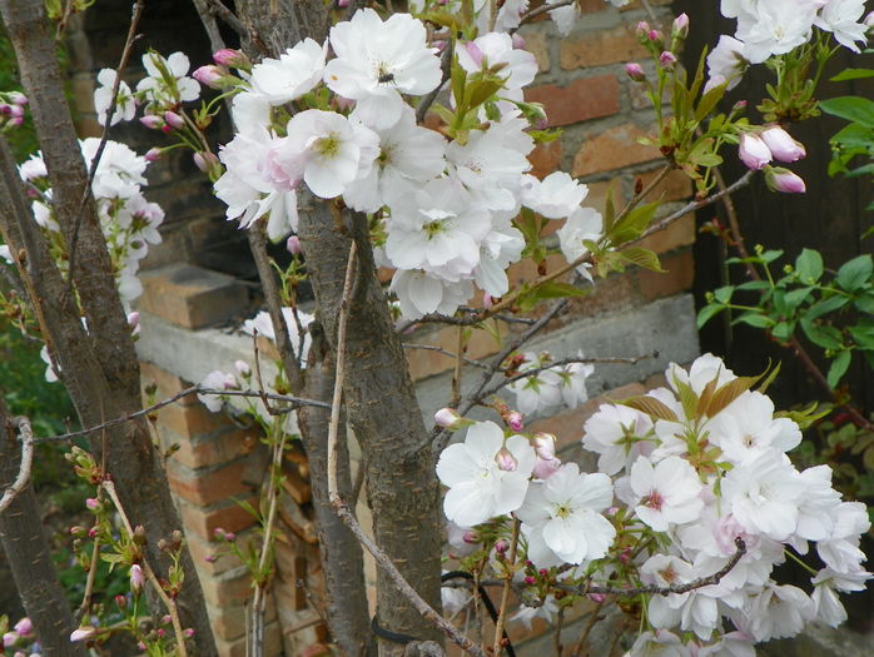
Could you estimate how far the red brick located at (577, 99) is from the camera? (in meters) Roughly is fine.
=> 1.99 meters.
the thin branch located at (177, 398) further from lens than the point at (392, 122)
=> yes
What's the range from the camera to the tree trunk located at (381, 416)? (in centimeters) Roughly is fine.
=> Depth: 131 centimeters.
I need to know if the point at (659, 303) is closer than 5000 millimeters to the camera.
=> yes
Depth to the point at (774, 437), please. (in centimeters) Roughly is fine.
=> About 136 centimeters from the camera.
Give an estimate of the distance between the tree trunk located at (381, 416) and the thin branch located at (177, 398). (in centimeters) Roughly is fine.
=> I get 22 centimeters.
